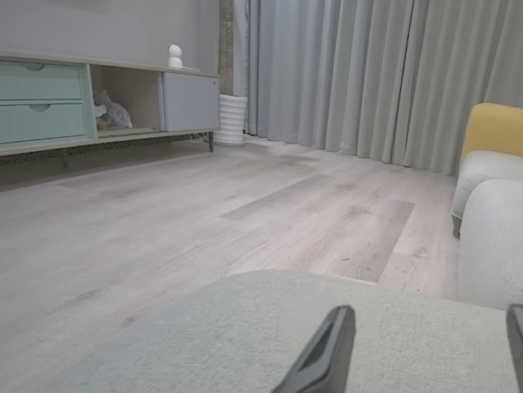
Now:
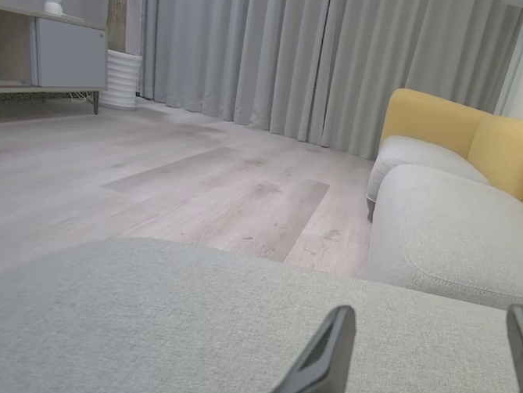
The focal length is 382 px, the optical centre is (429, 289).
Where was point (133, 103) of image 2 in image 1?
[241, 140]
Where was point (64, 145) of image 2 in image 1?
[188, 181]
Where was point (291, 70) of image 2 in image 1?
[375, 97]
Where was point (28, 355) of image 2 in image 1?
[203, 390]
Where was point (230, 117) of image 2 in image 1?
[322, 145]
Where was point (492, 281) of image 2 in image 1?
out of view
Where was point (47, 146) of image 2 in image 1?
[174, 182]
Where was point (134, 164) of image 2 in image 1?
[245, 195]
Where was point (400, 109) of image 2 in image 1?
[480, 124]
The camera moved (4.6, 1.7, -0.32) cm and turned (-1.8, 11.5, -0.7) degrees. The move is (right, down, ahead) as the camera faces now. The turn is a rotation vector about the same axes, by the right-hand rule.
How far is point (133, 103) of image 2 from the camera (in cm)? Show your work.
Same point in image 1: (241, 140)
Lens distortion: too large to triangulate
Estimated depth ≈ 255.8 cm
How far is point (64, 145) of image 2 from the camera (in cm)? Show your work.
Same point in image 1: (188, 181)
Lens distortion: too large to triangulate
Estimated depth ≈ 161.0 cm
